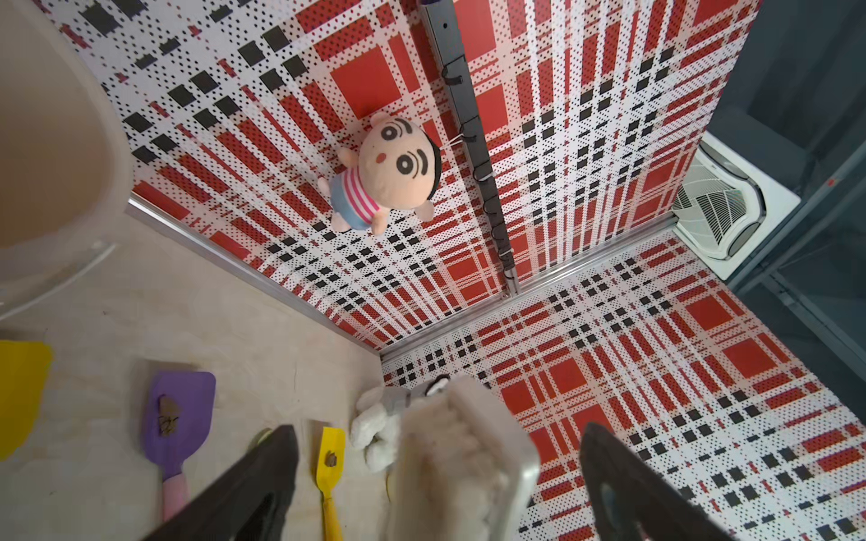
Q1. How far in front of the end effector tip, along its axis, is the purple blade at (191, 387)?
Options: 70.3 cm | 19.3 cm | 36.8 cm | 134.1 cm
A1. 19.3 cm

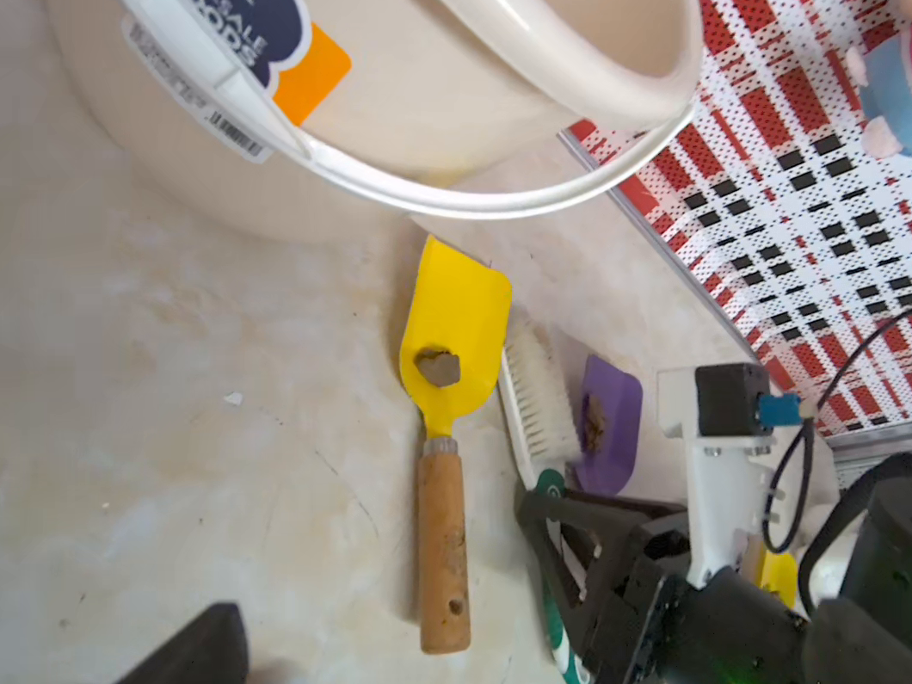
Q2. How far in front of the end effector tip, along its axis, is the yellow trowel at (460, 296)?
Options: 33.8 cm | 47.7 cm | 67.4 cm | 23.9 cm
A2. 23.9 cm

